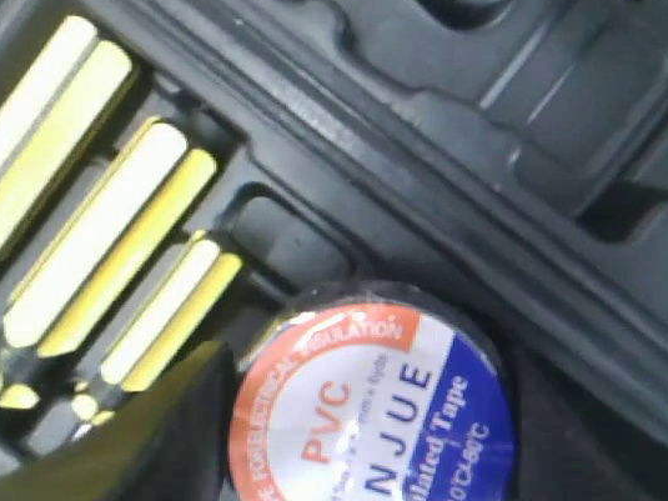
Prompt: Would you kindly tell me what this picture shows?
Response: A roll of PVC insulating tape with an orange, white and blue label sits in a black molded case beside a row of yellow-handled tools.

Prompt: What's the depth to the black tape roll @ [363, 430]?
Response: 10.6 centimeters

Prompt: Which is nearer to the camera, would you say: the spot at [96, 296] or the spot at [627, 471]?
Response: the spot at [627, 471]

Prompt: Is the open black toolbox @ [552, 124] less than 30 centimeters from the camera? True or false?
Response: true

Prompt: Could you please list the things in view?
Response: Roll of PVC tape, yellow-handled tools, black molded case

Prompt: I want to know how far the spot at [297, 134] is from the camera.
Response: 13.2 centimeters

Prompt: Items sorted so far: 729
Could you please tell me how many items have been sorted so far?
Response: 729 items

